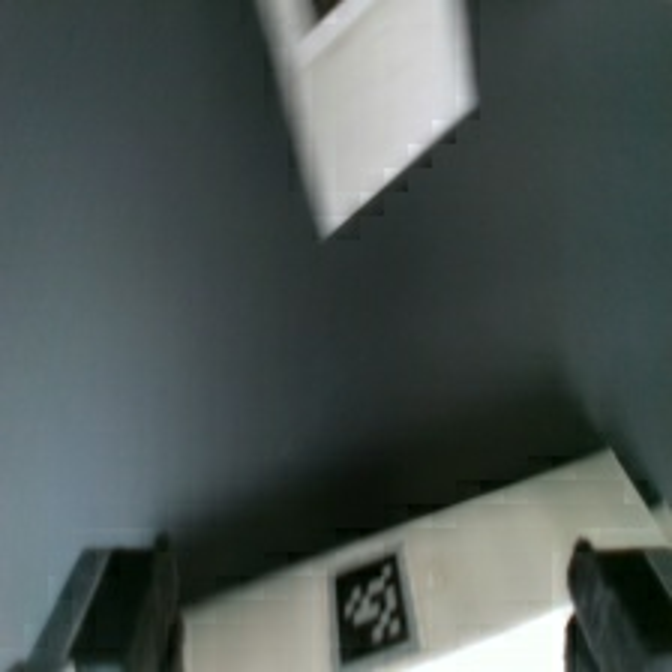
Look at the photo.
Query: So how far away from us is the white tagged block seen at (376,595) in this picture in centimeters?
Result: 14.3 cm.
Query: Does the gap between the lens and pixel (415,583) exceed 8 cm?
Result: Yes.
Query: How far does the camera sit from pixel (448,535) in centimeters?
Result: 15.0 cm.
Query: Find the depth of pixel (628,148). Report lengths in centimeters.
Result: 13.2 cm.
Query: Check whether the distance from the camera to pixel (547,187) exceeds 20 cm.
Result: No.
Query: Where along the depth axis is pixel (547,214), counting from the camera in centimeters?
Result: 13.5 cm.
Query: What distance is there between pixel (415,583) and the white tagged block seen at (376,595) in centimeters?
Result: 1.2 cm.
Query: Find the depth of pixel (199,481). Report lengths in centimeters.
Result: 14.5 cm.
